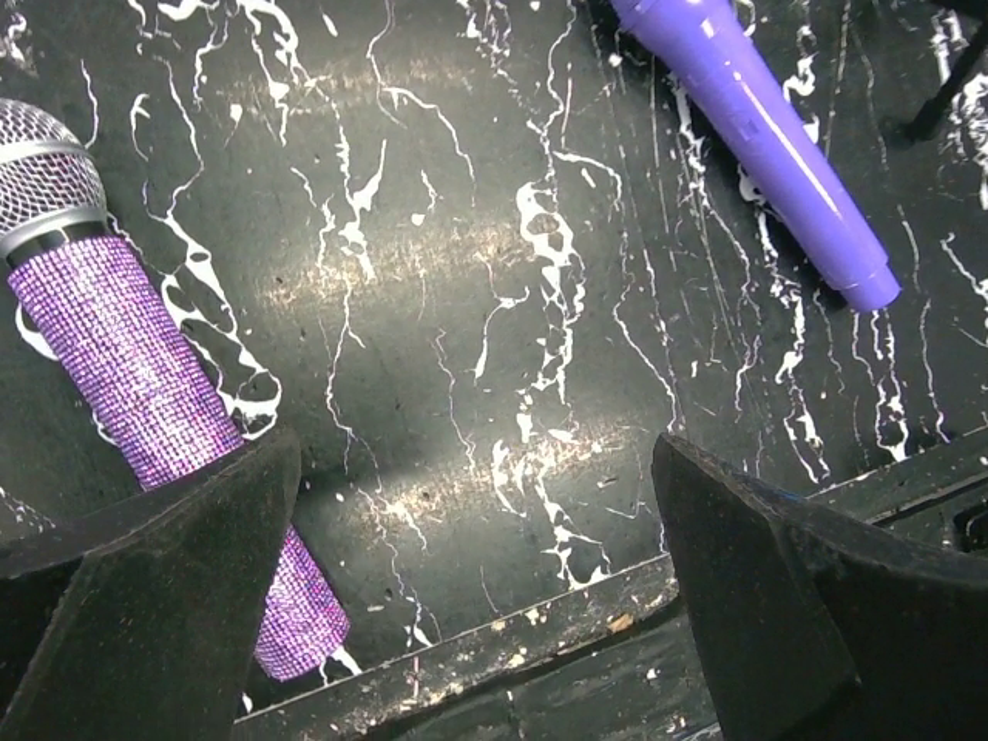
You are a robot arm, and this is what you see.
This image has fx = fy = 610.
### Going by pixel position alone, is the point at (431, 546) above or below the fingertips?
Below

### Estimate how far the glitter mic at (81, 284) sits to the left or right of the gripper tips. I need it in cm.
Left 13.9 centimetres

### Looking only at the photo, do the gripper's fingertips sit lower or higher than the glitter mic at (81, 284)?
Lower

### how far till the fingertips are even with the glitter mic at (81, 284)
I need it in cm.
Roughly 7.6 centimetres

